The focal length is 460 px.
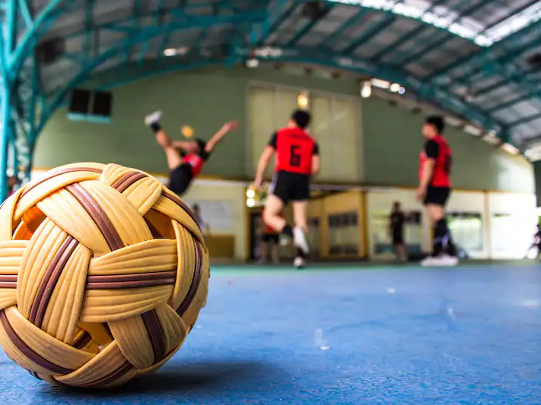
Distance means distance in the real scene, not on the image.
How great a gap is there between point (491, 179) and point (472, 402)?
2156cm

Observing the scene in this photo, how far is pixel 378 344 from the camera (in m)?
1.41

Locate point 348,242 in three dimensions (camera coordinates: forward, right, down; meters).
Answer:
(19.08, 3.24, 1.66)

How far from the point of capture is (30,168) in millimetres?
12194

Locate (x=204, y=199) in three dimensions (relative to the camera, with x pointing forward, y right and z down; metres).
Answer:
(15.86, -2.26, -0.10)

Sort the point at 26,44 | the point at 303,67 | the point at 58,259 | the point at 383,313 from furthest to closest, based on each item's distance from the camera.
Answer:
1. the point at 303,67
2. the point at 26,44
3. the point at 383,313
4. the point at 58,259

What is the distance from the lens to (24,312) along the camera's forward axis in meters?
0.87

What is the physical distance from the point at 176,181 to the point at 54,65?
909 cm

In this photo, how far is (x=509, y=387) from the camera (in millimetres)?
952

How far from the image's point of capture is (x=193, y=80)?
1626cm

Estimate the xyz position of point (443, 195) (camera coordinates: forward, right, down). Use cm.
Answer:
(625, 235, -9)

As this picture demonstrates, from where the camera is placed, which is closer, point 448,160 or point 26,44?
point 448,160

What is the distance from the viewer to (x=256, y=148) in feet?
55.8

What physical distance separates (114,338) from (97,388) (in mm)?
198

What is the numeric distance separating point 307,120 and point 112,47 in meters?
9.05

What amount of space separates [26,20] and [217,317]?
8623mm

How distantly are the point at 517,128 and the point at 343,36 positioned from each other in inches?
382

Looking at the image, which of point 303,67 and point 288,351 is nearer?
point 288,351

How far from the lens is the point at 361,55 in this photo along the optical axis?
55.5 feet

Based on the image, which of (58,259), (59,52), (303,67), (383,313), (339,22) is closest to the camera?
(58,259)

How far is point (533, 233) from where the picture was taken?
67.8ft

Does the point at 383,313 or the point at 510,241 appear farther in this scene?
the point at 510,241

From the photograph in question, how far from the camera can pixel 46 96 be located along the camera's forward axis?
545 inches
